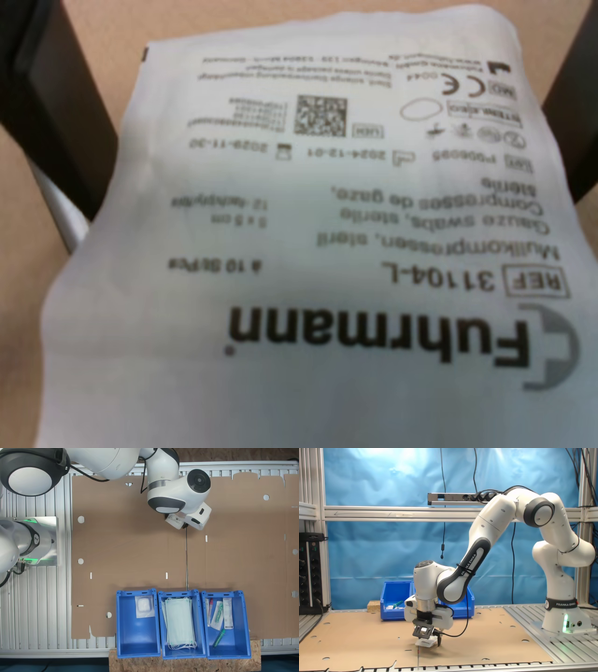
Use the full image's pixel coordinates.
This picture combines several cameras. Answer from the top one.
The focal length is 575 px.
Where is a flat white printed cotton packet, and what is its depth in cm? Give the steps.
Location: (316, 261)
Opposite edges: (91, 226), (579, 226)
Size in the image = 579 − 91 = 488 px
Physical size ≈ 6.8 cm
Distance from the camera = focal length × physical size ÷ size in the image = 575 × 6.8 ÷ 488 = 8.0 cm
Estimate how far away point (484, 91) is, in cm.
9.5
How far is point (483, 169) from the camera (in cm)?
8.4
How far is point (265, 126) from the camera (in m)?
0.09
